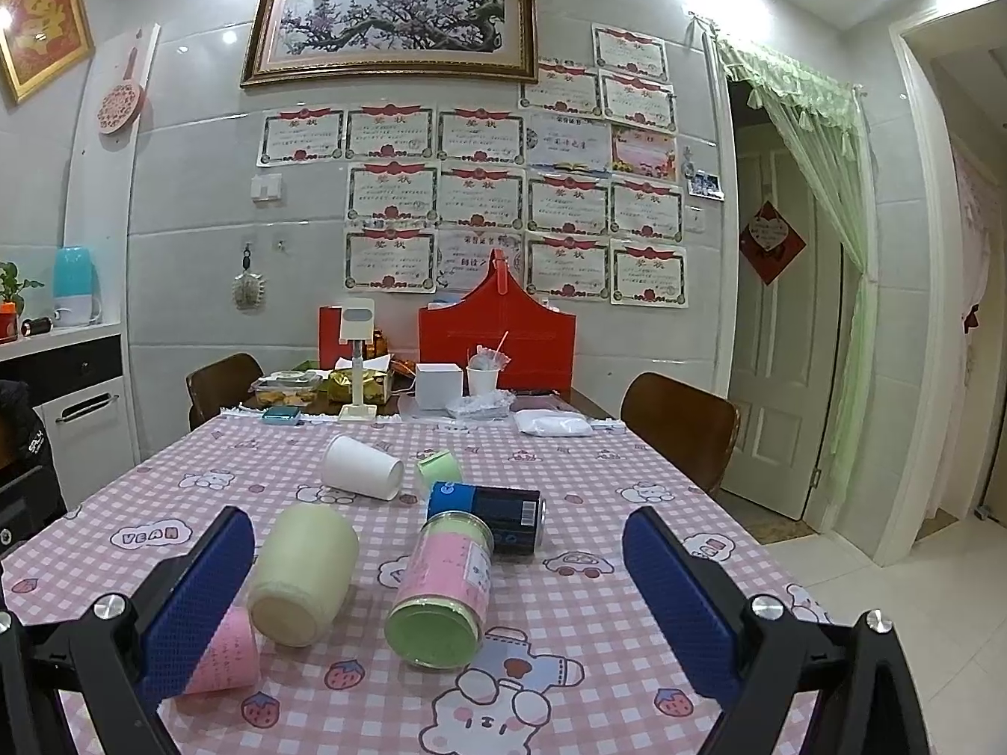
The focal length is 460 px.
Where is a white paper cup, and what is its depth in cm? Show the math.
Location: (362, 468)
Opposite edges: (323, 457), (401, 481)
Span in pixels = √((401 − 323)² + (481 − 457)²) = 82 px
Actual span ≈ 10.2 cm
Depth = focal length × actual span / span in pixels = 460 × 10.2 / 82 = 57.2 cm
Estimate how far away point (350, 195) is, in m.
1.315
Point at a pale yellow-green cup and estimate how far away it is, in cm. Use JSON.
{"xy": [304, 571], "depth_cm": 30.1}
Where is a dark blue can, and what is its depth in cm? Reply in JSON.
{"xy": [491, 507], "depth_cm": 42.7}
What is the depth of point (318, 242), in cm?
134.3
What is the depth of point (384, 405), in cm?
100.5
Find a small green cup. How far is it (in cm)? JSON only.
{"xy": [440, 468], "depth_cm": 54.6}
